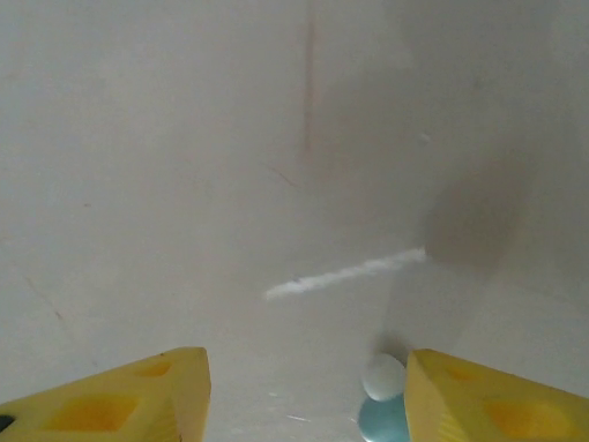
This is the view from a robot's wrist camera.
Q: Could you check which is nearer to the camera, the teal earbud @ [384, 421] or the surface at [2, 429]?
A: the surface at [2, 429]
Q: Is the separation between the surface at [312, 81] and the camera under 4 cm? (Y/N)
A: N
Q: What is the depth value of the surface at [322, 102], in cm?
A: about 10.1 cm
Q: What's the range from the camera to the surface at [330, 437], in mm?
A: about 151 mm
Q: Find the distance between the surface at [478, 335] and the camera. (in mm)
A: about 115 mm
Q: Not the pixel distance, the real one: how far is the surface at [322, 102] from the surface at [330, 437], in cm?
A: about 11.0 cm
